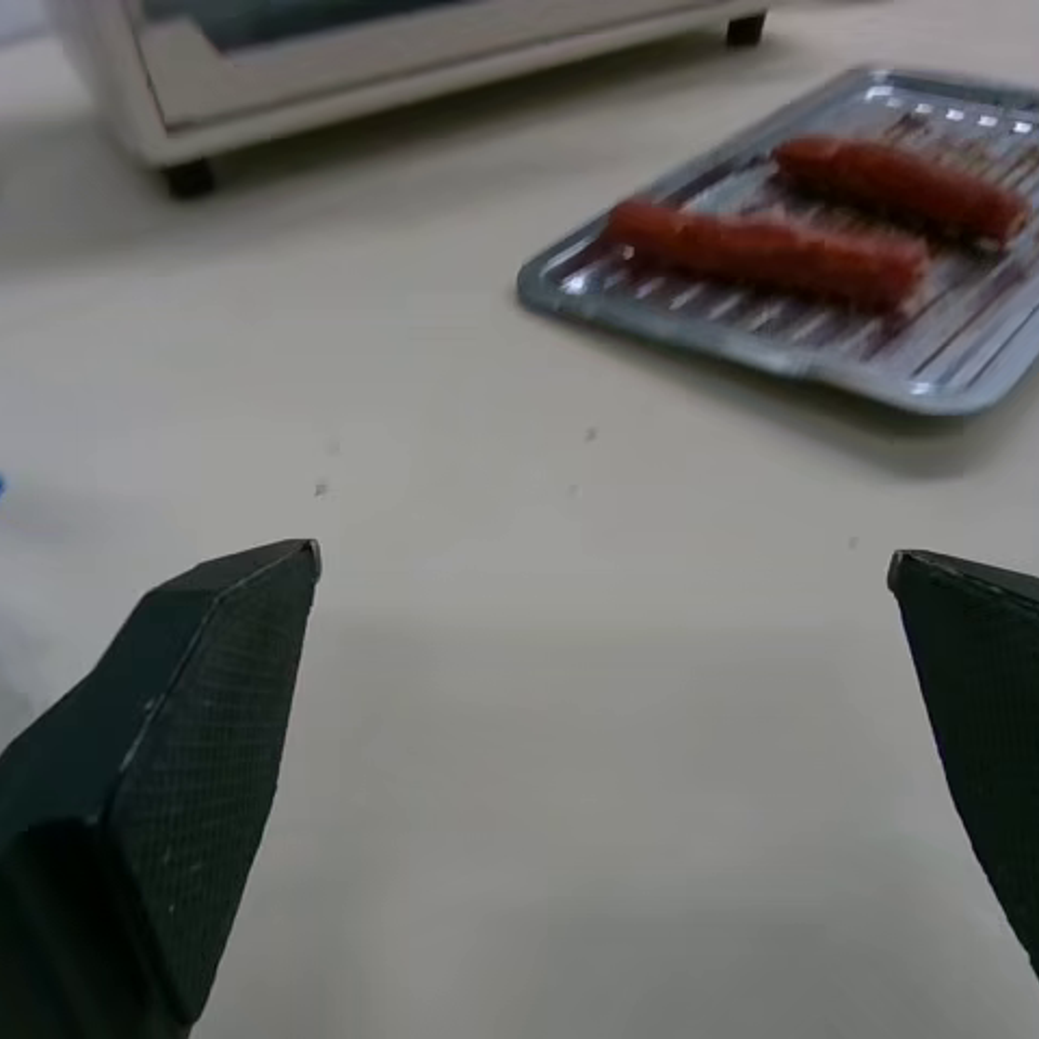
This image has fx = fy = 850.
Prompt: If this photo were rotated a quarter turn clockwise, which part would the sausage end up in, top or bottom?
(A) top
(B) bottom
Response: (B) bottom

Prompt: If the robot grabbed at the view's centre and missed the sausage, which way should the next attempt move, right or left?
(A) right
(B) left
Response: (A) right

